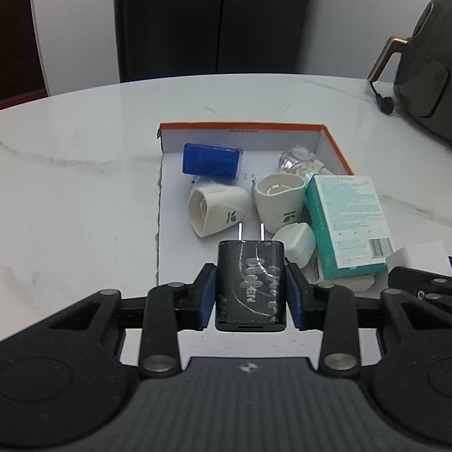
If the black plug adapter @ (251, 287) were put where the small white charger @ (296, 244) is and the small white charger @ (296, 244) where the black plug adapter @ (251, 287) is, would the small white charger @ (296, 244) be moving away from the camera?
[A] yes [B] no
[B] no
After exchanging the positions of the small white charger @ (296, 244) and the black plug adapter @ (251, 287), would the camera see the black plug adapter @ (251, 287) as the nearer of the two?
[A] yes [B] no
[B] no
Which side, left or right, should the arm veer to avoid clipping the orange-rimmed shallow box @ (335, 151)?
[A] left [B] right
[A] left
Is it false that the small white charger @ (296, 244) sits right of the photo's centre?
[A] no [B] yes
[A] no
